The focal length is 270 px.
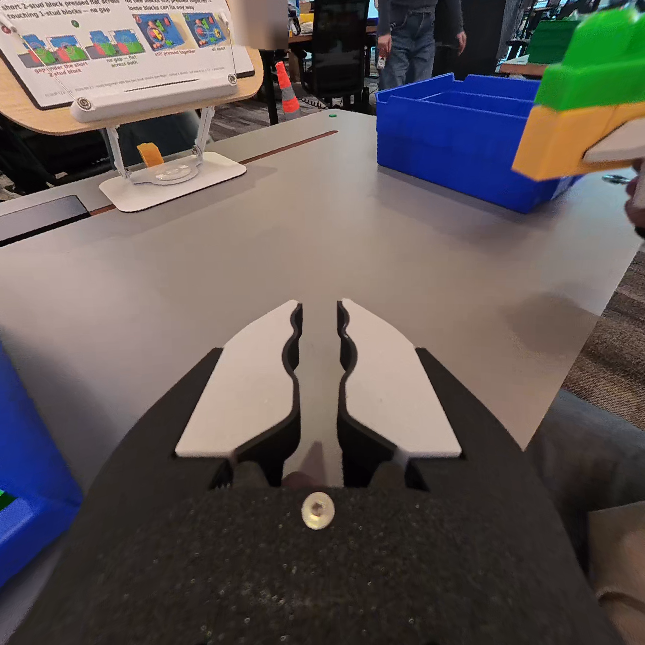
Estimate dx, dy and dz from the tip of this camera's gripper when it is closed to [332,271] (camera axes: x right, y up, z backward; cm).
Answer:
(1.2, 4.8, -16.0)

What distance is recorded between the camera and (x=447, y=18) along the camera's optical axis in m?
1.903

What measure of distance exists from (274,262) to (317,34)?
284.2cm

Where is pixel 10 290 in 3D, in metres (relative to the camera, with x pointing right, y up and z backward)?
(-0.351, 0.036, -0.305)

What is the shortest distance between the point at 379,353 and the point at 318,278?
213 mm

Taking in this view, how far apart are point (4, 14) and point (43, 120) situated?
0.306ft

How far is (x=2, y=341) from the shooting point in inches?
10.07

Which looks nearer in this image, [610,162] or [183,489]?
[183,489]

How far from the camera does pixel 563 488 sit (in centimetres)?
29.3

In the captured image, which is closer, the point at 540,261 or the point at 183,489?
the point at 183,489

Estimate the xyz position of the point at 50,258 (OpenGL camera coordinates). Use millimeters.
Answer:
(-346, 82, -344)

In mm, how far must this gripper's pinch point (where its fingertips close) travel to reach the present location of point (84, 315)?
272

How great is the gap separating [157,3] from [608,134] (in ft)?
1.665

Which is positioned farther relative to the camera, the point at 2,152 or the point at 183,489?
the point at 2,152

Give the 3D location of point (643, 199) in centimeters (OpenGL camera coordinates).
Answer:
(22.1, 8.5, -18.6)

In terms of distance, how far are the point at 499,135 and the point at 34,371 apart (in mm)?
543

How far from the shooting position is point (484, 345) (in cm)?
23.0

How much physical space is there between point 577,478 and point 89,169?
219.4 centimetres

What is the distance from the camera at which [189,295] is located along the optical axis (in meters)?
0.287

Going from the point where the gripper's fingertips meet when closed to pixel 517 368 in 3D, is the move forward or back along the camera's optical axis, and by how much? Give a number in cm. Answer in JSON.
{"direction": "forward", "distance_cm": 7.0}

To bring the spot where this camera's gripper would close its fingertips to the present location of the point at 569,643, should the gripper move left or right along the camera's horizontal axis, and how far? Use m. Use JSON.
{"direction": "right", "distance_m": 0.034}

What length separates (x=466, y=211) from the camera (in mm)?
375

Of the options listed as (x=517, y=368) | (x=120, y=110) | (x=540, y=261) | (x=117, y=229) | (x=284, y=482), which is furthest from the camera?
(x=117, y=229)

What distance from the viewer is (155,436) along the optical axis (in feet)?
0.215

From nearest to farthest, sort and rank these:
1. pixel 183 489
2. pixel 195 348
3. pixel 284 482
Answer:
pixel 183 489, pixel 284 482, pixel 195 348

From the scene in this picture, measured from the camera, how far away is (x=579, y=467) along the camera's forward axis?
11.77 inches

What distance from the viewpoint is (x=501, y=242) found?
324 millimetres
